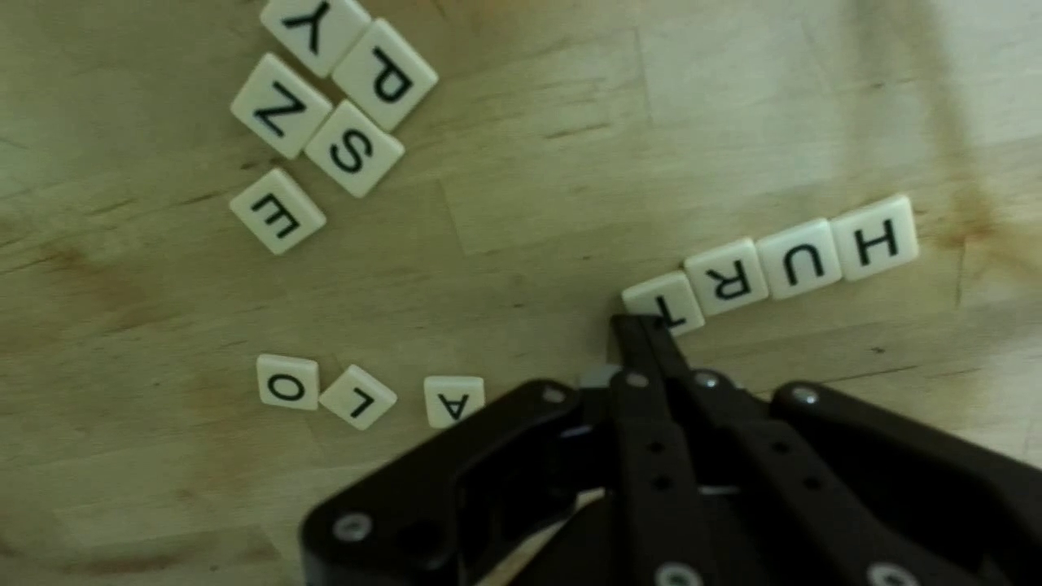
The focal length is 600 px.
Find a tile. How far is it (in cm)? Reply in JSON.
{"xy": [385, 76], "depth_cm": 14.0}
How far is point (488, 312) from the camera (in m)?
0.176
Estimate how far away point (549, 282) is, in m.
0.170
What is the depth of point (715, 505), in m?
0.092
